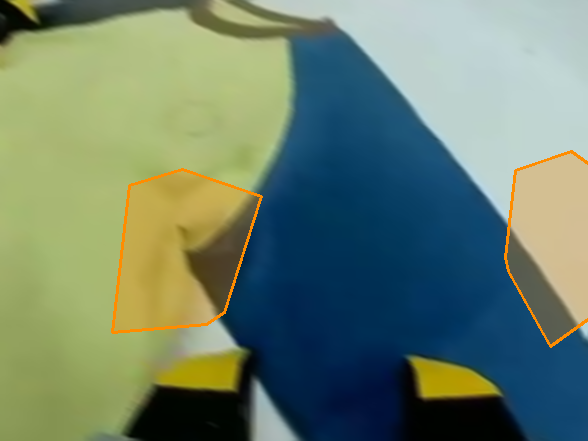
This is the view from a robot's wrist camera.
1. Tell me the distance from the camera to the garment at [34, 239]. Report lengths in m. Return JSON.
{"result_m": 0.146}
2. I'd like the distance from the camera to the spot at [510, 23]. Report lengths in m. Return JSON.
{"result_m": 0.327}
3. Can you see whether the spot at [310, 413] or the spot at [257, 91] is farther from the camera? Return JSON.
{"result": "spot at [257, 91]"}
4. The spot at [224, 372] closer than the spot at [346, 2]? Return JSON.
{"result": true}
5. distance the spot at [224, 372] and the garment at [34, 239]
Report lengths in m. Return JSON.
{"result_m": 0.117}
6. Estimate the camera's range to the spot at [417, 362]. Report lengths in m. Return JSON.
{"result_m": 0.107}
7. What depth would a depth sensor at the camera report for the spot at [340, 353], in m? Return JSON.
{"result_m": 0.126}
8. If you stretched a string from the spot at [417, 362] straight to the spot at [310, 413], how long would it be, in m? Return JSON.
{"result_m": 0.039}
